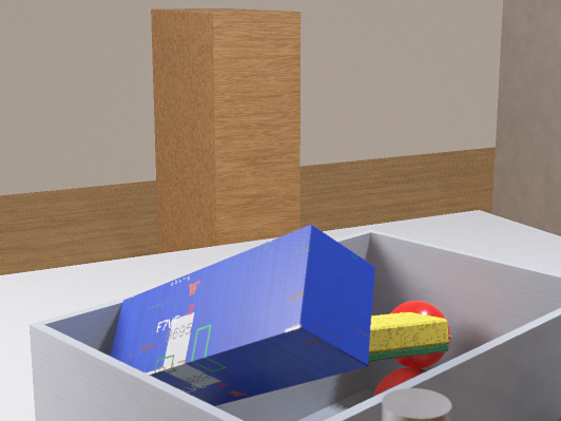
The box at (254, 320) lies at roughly 58 cm from the camera.
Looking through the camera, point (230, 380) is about 63 cm away.
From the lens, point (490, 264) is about 82 cm away.
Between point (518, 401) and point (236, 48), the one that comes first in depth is point (518, 401).
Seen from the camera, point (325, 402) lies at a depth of 91 cm.
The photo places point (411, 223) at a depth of 163 cm.
